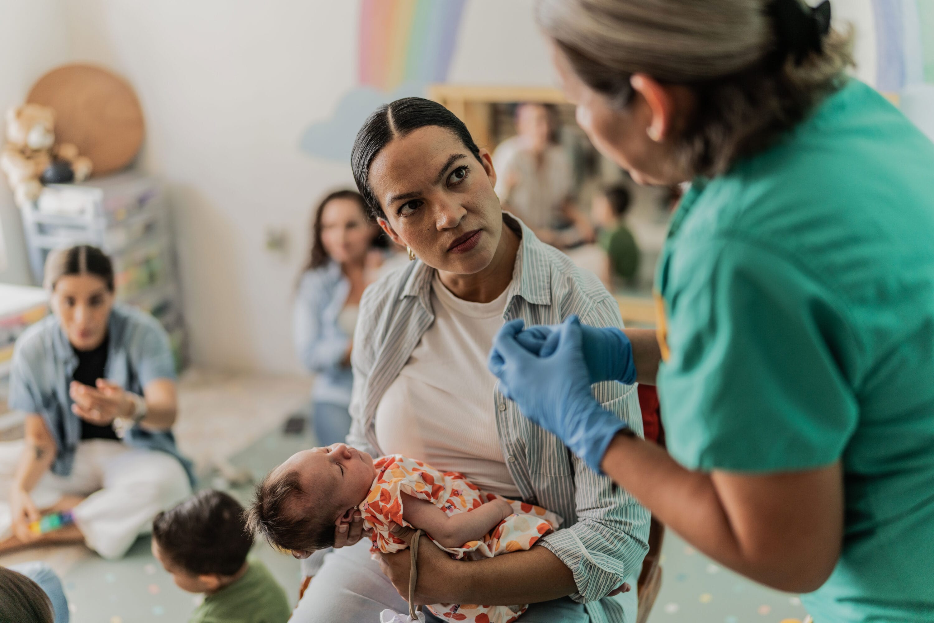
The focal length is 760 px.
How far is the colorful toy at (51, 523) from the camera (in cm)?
246.3
